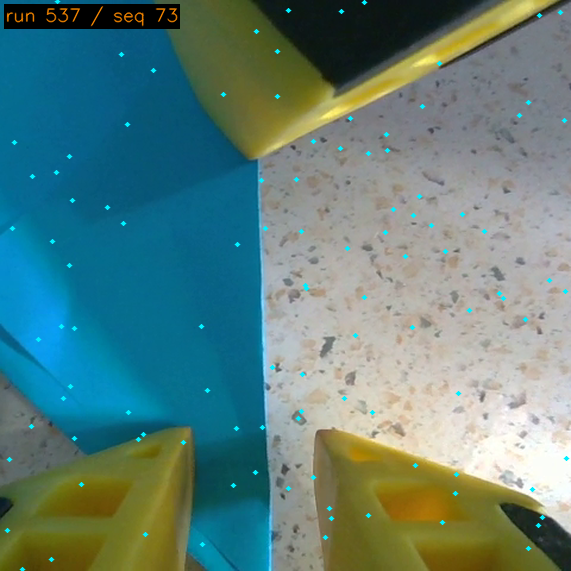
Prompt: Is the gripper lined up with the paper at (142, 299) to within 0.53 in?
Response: No.

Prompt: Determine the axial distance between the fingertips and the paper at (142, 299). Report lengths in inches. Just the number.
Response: 1.0

